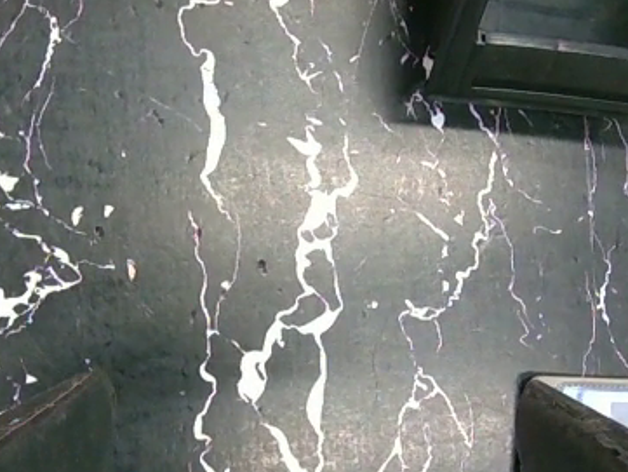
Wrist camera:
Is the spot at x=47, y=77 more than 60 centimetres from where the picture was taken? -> Nope.
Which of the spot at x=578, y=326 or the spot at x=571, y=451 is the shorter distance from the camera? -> The spot at x=571, y=451.
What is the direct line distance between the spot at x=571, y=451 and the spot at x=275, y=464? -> Around 17.7 centimetres.
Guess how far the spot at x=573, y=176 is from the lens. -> Around 30.1 centimetres.
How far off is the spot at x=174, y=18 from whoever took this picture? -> Around 27.6 centimetres.
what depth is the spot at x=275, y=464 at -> Around 27.0 centimetres.
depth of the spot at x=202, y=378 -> Around 26.8 centimetres.
